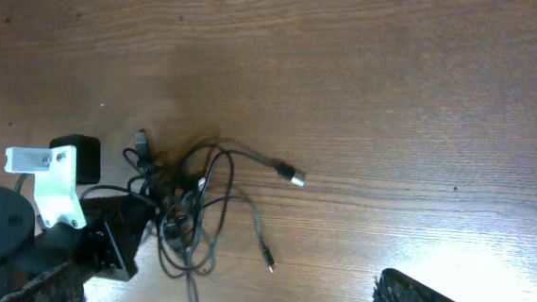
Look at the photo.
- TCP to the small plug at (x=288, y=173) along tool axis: 21.5 cm
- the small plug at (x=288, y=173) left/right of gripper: Right
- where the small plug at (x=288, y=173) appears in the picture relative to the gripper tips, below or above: Above
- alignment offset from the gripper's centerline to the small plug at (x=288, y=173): Right by 5.6 cm, down by 6.4 cm
